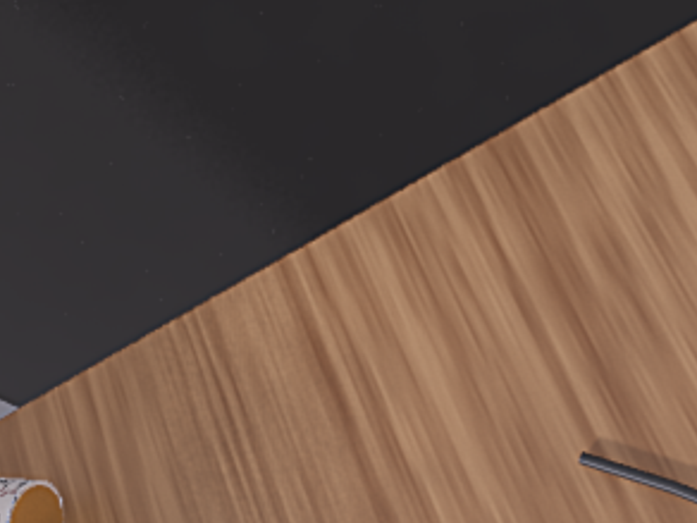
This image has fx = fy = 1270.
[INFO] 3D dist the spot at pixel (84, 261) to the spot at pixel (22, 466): 18.7 inches
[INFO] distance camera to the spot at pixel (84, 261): 34.7 inches
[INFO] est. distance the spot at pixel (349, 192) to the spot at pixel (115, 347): 8.5 inches
